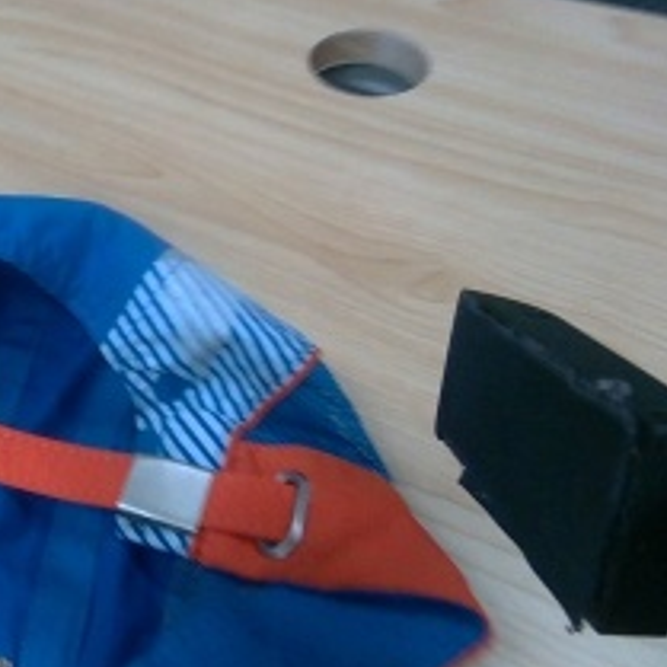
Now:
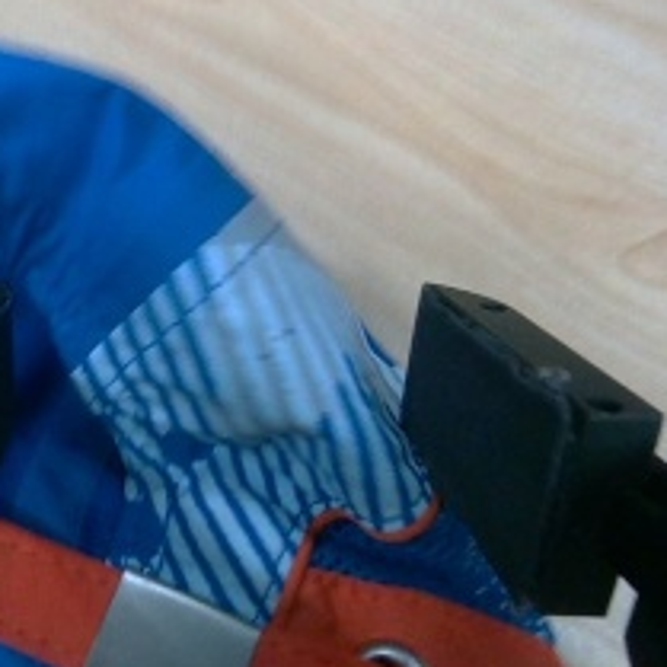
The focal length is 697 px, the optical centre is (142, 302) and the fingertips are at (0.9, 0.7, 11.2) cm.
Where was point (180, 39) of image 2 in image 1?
[140, 201]
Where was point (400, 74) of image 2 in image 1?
[271, 205]
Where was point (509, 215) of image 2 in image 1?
[341, 273]
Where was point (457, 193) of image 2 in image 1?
[311, 265]
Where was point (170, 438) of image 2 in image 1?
[158, 379]
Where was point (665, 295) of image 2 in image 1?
[437, 305]
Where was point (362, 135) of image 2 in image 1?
[250, 242]
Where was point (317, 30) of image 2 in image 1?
[219, 187]
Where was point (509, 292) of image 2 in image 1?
[346, 314]
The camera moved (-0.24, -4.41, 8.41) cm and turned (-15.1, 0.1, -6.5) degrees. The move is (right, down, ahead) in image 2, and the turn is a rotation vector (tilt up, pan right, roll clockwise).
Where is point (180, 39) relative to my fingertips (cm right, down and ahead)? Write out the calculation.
In image 1: (140, 201)
Lens distortion: small
Without the rotation = (140, 201) rotated by (15.1, -0.1, 6.5) degrees = (162, 2)
Parallax in y = 2 - 39 = -37 px
Pixels from centre = 2 - 302 = -300 px
Depth = (focal length · move down - pixels from centre · move ahead) / parallax = (697 · (-4.41) - (-300) · 8.41) / (-37) = (-3073.77 - (-2523)) / (-37) = -550.77 / (-37) = 14.9 cm
Right of the camera = (x - centre x) · depth / focal length = (180 - 142) · 14.9 / 697 = 0.8 cm
Down from the camera = (y - centre y) · depth / focal length = (39 - 302) · 14.9 / 697 = -5.6 cm
From the fingertips = (right, down, depth) - fingertips = (0.8, -5.6, 14.9) - (0.9, 0.7, 11.2) = (-0.1, -6.3, 3.7) cm
Would the fingertips close on that exact spot? no
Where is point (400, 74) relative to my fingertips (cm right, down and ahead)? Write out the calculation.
In image 1: (271, 205)
Lens distortion: small
Without the rotation = (271, 205) rotated by (15.1, -0.1, 6.5) degrees = (301, 23)
Parallax in x = 301 - 400 = -99 px
Pixels from centre = 301 - 142 = 159 px
Depth = (focal length · move right - pixels from centre · move ahead) / parallax = (697 · (-0.24) - 159 · 8.41) / (-99) = (-167.28 - 1337.19) / (-99) = -1504.47 / (-99) = 15.2 cm
Right of the camera = (x - centre x) · depth / focal length = (400 - 142) · 15.2 / 697 = 5.6 cm
Down from the camera = (y - centre y) · depth / focal length = (74 - 302) · 15.2 / 697 = -5.0 cm
From the fingertips = (right, down, depth) - fingertips = (5.6, -5.0, 15.2) - (0.9, 0.7, 11.2) = (4.7, -5.7, 4.0) cm
Would the fingertips close on that exact spot? no
